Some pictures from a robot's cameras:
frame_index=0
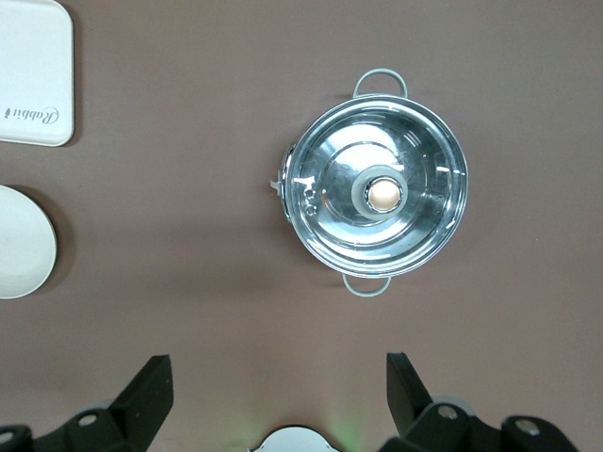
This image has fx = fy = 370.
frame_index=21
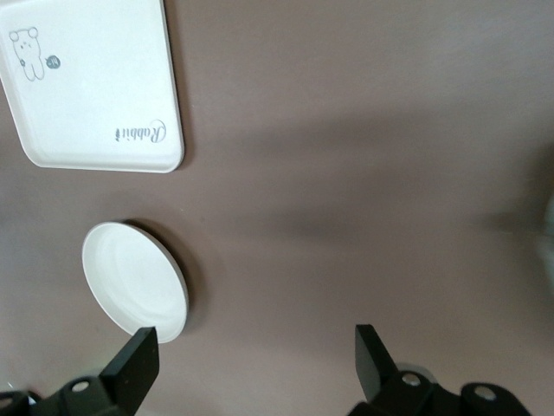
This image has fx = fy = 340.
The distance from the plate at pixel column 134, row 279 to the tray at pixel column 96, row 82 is 11.3 inches.
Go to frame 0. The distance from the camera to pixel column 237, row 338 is 26.1 inches.
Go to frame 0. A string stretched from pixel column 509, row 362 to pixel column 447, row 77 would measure 20.3 inches.
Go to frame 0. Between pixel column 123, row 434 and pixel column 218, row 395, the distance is 25.1 inches.
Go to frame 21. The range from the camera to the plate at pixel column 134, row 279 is 20.4 inches.
